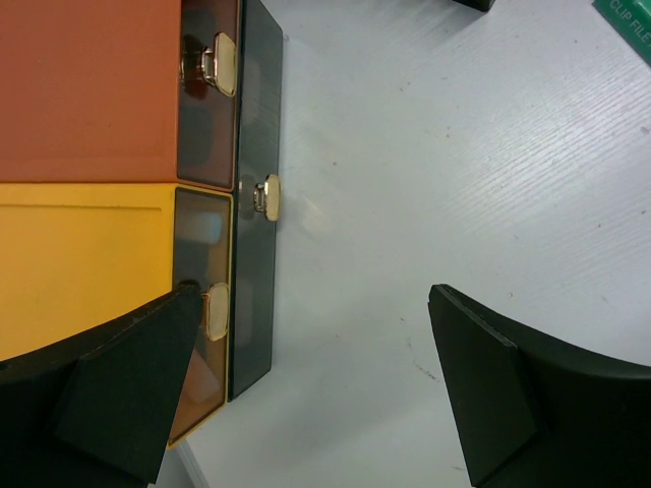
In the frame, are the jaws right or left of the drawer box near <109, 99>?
Right.
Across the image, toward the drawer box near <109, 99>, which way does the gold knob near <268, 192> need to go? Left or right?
Left.
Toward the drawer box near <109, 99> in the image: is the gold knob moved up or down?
Up.
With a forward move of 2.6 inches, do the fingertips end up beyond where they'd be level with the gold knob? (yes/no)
No.
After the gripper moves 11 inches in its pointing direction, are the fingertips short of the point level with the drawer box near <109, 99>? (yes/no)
No.
